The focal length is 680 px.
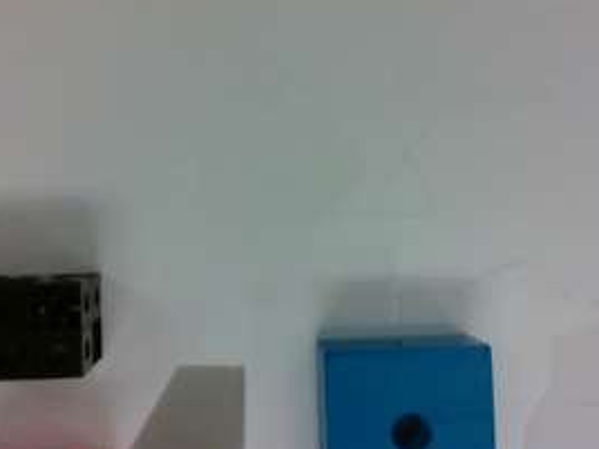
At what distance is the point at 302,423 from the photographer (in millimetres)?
315

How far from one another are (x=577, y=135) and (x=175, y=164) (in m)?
0.185

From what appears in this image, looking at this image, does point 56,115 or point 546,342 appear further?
point 546,342

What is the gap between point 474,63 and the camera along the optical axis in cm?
31.6

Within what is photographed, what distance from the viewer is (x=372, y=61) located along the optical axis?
0.312 m

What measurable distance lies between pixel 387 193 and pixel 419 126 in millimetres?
34

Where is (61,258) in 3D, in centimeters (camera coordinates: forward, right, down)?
(30.4, -10.6, 1.5)

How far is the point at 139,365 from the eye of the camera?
12.12 inches

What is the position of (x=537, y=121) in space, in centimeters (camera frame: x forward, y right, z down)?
(31.9, 10.9, -4.7)

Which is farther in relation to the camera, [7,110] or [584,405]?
[584,405]

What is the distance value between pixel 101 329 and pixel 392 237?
0.137 m

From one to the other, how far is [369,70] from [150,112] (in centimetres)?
10.1

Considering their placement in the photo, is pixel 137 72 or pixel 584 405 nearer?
pixel 137 72

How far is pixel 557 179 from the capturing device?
1.052ft

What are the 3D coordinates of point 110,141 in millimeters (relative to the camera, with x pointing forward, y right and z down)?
(304, -84, -37)

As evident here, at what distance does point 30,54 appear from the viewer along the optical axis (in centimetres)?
30.0

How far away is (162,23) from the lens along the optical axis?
0.304 meters

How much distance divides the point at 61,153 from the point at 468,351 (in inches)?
7.70

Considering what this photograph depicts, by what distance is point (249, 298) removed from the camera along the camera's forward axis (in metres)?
0.311

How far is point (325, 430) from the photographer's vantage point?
288 mm

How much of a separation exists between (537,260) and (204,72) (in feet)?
0.574
